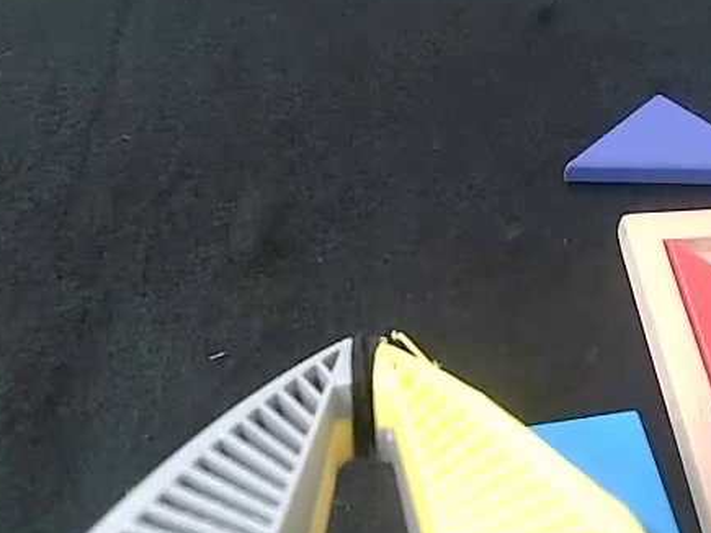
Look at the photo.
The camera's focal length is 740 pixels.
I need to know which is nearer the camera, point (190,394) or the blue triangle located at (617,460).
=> the blue triangle located at (617,460)
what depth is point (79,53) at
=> 27.1 centimetres
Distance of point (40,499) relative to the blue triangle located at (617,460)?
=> 13.4 centimetres
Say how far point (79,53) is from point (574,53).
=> 17.7 centimetres
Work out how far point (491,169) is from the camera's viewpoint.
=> 23.2 centimetres
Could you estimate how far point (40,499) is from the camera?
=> 18.2 centimetres
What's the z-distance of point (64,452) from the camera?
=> 18.9 centimetres
